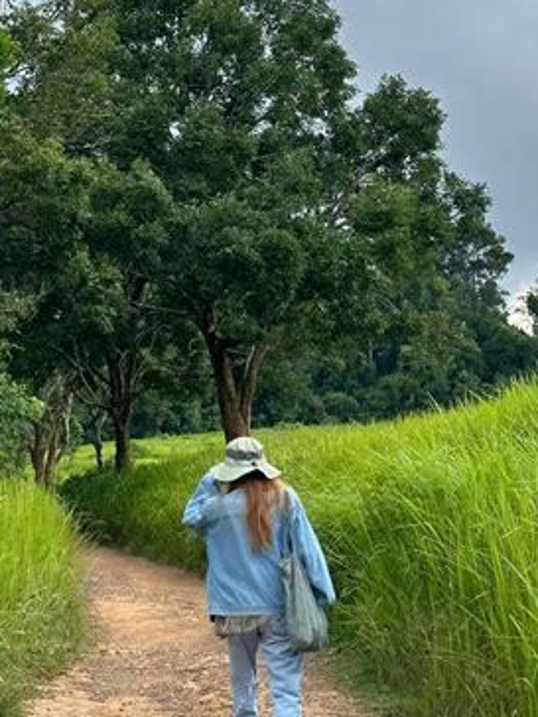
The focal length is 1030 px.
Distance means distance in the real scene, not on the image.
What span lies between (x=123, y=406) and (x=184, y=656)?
1875 centimetres

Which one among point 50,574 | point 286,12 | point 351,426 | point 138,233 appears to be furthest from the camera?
point 286,12

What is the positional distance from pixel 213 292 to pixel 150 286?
16.0 feet

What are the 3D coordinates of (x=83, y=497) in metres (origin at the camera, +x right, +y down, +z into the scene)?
(-4.47, 3.35, 25.02)

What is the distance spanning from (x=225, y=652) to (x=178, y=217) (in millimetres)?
11854

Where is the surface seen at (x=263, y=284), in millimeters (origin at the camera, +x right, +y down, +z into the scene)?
(-109, -1388, 19239)

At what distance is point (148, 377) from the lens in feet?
101

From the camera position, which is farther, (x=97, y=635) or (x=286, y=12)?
(x=286, y=12)

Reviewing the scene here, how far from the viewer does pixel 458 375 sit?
42651mm

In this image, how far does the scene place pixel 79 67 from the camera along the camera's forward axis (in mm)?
20475

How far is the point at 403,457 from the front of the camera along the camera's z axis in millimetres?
7859

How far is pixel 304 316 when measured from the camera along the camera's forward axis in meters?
21.7

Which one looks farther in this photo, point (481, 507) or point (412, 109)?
point (412, 109)

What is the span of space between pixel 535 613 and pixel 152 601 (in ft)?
30.2

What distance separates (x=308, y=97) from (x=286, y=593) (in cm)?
1968

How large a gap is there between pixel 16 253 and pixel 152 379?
11260 mm

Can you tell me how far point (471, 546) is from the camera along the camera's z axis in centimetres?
559

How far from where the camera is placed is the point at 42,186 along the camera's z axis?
61.7 ft

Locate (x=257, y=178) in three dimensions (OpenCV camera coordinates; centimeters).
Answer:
(-25, -388, 2200)

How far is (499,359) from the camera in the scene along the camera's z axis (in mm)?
45092

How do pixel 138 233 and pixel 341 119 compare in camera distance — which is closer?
pixel 138 233

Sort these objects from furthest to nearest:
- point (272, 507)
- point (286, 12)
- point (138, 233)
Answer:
point (286, 12), point (138, 233), point (272, 507)

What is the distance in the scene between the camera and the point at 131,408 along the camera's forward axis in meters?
28.1
